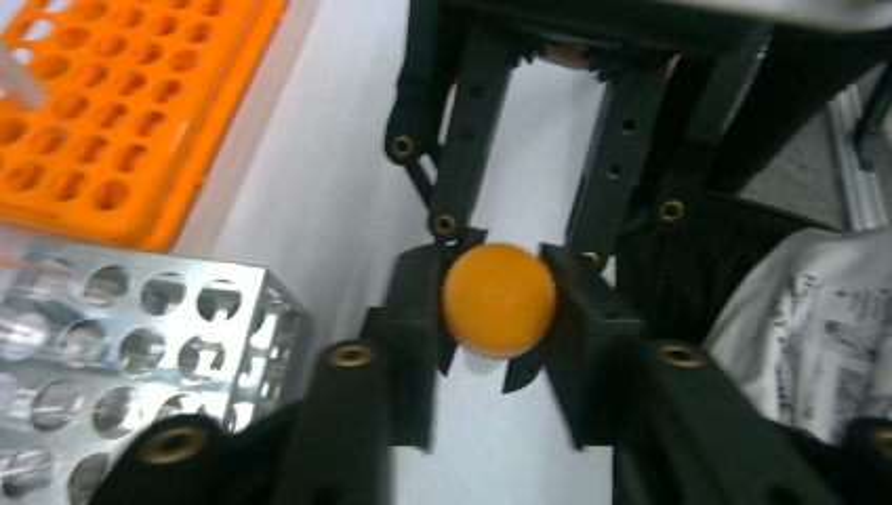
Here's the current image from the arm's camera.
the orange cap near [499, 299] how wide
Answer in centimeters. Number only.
2.2
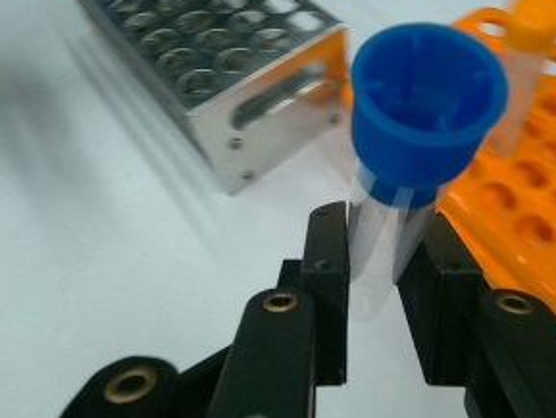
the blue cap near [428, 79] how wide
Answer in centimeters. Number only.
1.9
